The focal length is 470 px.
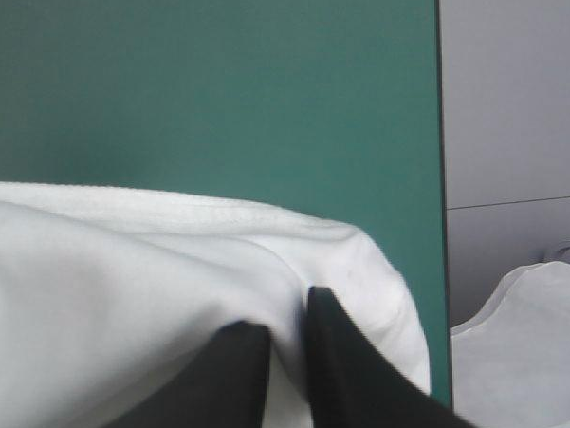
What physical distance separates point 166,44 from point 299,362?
111 mm

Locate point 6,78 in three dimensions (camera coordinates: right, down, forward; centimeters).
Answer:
(-8.6, -4.2, 14.4)

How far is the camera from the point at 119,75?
0.153 metres

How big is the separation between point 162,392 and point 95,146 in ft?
0.334

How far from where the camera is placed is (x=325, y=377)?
88 millimetres

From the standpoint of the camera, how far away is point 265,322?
0.101 m

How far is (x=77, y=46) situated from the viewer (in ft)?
0.489

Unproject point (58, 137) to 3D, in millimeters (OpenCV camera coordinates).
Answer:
(-72, -24, 149)

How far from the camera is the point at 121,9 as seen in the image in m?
0.153

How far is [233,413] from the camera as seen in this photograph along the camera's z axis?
0.223 ft

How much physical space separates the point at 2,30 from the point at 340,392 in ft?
0.474

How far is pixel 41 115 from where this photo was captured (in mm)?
147

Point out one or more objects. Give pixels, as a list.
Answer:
- T-shirt (124, 277)

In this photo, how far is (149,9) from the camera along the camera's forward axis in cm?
15.5

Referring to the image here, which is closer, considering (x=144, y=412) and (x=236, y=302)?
(x=144, y=412)

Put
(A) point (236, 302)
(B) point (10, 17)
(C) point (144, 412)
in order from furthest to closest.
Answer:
(B) point (10, 17)
(A) point (236, 302)
(C) point (144, 412)

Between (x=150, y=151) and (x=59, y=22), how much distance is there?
0.048m

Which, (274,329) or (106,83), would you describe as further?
(106,83)
